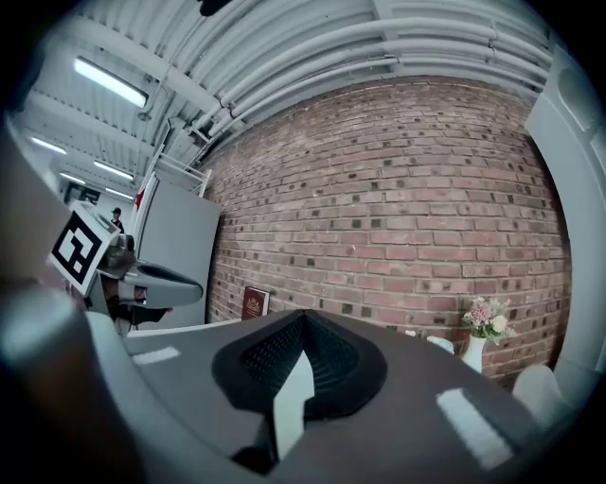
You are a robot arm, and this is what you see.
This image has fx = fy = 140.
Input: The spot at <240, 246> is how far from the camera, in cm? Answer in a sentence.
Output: I'd say 90.4 cm.
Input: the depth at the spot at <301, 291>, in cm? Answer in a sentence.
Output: It's about 62.6 cm away.
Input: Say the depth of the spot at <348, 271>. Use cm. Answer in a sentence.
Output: The spot at <348, 271> sits about 54.7 cm away.
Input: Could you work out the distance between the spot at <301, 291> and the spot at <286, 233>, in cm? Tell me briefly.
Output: About 30.4 cm.
